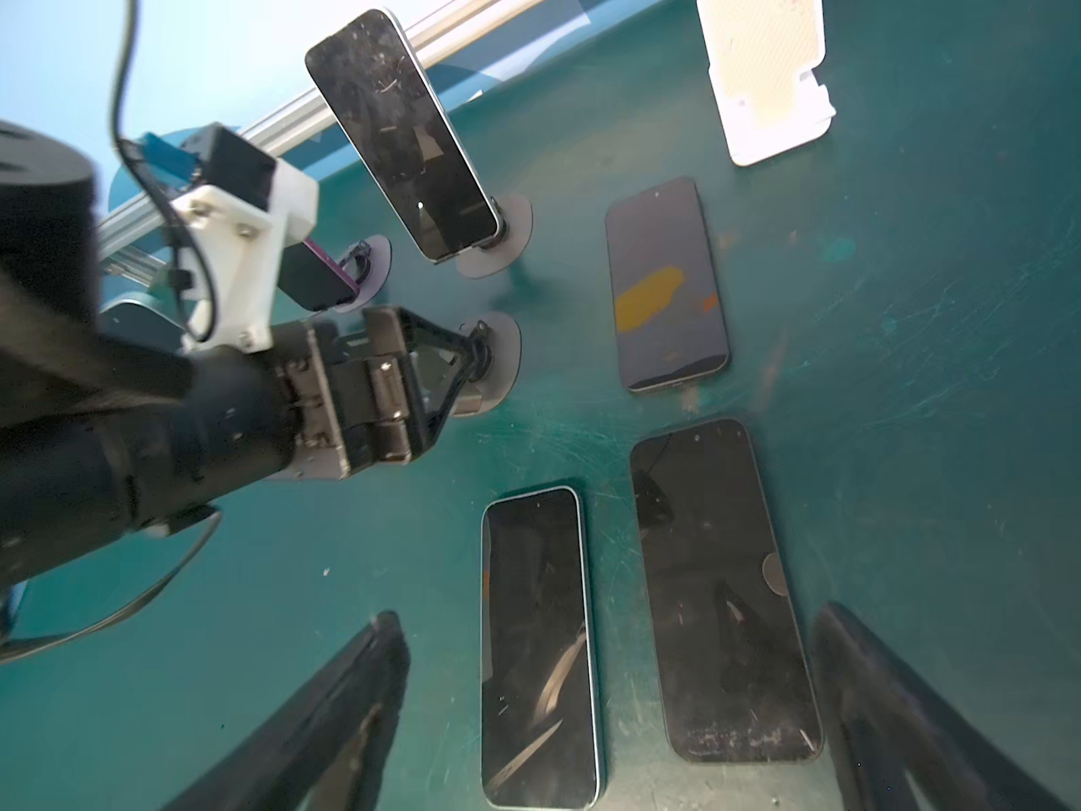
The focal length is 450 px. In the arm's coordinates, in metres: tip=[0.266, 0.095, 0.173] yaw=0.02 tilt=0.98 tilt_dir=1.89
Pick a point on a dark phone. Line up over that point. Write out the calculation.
Dark phone: pixel (722, 589)
Where the gripper would land: (723, 619)
Error right in the image ≈ 0.001 m
Error up in the image ≈ 0.012 m
Image right, in the arm's axes = (cos(yaw), sin(yaw)) = (cos(0.02), sin(0.02)) = (1.000, 0.020)
Image up, in the arm's axes = (-sin(yaw), cos(yaw)) = (-0.020, 1.000)
Move = error right × image right + error up × image up = 0.001 × (1.000, 0.020) + 0.012 × (-0.020, 1.000) = (0.001, 0.012) m
New position = tip + move = (0.266, 0.095) + (0.001, 0.012) = (0.267, 0.107) m
Length of the move = √(0.001² + 0.012²) = 0.012 m
Already lined up (within 0.02 m)? 0.012 < 0.02, so yes
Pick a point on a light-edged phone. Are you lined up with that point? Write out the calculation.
Light-edged phone: pixel (540, 647)
Where the gripper would land: (723, 619)
Error right in the image ≈ -0.103 m
Error up in the image ≈ -0.014 m
Image right, in the arm's axes = (cos(yaw), sin(yaw)) = (cos(0.02), sin(0.02)) = (1.000, 0.020)
Image up, in the arm's axes = (-sin(yaw), cos(yaw)) = (-0.020, 1.000)
Move = error right × image right + error up × image up = -0.103 × (1.000, 0.020) + (-0.014) × (-0.020, 1.000) = (-0.103, -0.016) m
New position = tip + move = (0.266, 0.095) + (-0.103, -0.016) = (0.163, 0.079) m
Length of the move = √((-0.103)² + (-0.016)²) = 0.104 m
Lined up (within 0.02 m)? 0.104 ≥ 0.02, so no
